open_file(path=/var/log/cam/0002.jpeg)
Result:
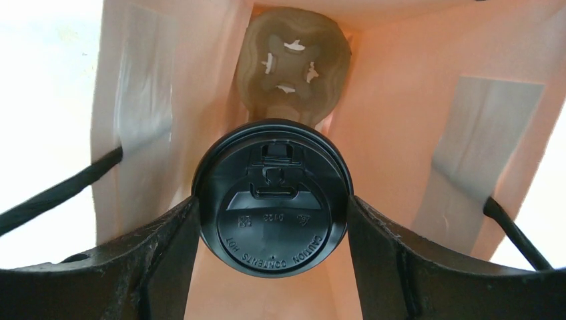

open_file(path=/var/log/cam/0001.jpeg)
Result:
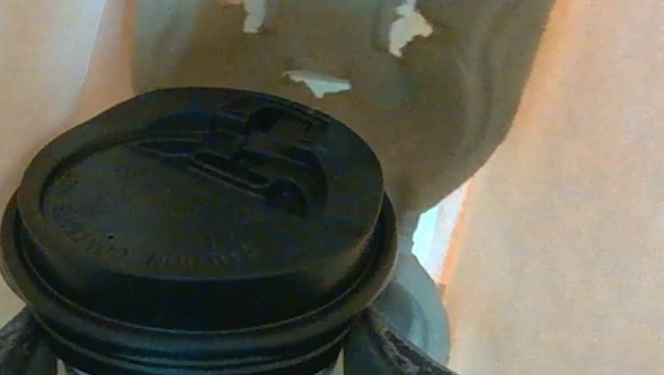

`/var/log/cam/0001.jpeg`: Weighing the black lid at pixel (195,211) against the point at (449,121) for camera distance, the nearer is the black lid at pixel (195,211).
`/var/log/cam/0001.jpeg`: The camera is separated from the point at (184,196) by 5 inches.
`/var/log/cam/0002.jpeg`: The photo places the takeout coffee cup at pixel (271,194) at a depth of 6 inches.
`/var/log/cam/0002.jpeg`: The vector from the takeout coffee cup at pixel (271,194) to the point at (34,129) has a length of 9 inches.
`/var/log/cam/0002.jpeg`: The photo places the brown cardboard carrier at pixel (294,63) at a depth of 9 inches.
